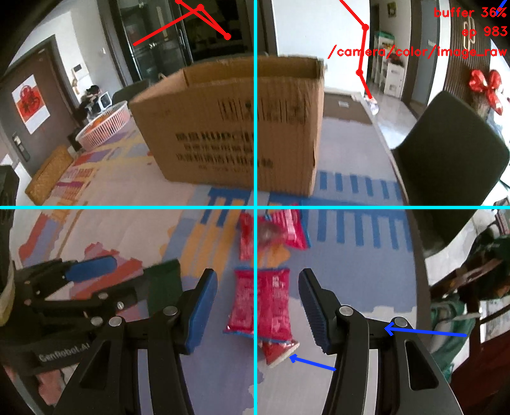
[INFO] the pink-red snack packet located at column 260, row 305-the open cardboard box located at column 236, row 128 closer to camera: pink-red snack packet
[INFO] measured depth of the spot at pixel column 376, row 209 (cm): 22.3
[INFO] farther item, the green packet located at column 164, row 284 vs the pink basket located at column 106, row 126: pink basket
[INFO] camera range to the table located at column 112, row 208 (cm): 28.8
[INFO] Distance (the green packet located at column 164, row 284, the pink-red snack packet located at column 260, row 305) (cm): 11.2
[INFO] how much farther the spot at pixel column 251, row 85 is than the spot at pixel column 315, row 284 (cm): 4.7
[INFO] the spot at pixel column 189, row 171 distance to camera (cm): 26.2
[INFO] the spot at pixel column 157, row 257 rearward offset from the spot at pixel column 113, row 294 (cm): 12.8
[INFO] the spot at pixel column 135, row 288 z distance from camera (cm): 11.3
